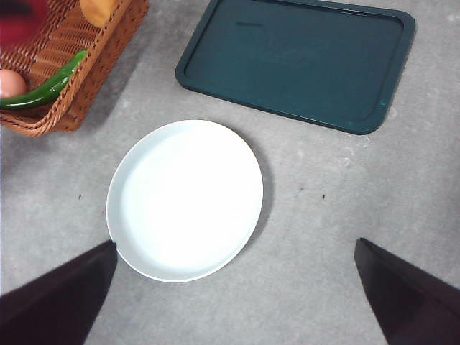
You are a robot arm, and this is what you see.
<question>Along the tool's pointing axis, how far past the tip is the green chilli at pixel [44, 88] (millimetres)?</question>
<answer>323 millimetres.</answer>
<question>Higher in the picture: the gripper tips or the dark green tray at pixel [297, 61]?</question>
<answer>The dark green tray at pixel [297, 61].</answer>
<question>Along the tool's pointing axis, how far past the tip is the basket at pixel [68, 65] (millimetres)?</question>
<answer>339 millimetres.</answer>
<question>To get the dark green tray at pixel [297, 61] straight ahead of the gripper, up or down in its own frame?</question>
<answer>Up.</answer>
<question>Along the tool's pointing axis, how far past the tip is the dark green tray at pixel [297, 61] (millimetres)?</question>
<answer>323 millimetres.</answer>
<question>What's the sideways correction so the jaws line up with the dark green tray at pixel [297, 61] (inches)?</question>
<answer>Right by 3.0 inches.</answer>
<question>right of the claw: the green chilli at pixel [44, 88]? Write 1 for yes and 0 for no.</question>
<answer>0</answer>
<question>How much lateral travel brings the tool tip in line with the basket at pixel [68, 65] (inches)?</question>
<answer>Left by 8.5 inches.</answer>
